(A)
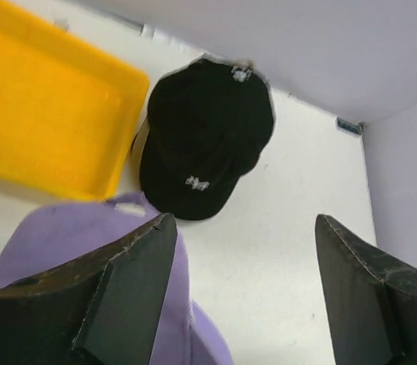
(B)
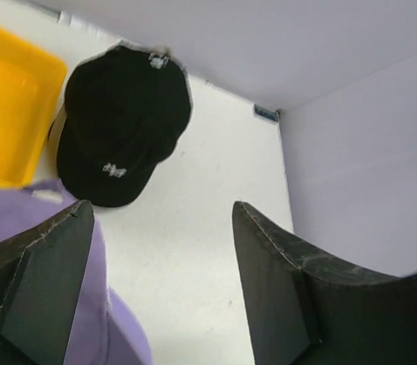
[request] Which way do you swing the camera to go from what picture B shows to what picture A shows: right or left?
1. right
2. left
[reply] 2
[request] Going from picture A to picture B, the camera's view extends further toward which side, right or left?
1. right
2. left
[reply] 1
